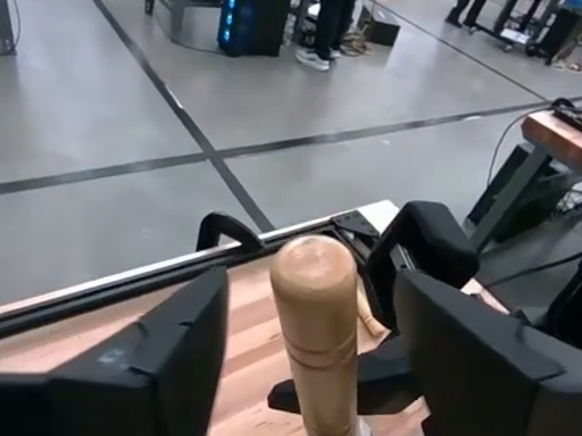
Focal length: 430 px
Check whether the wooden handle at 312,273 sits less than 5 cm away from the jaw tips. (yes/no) Yes.
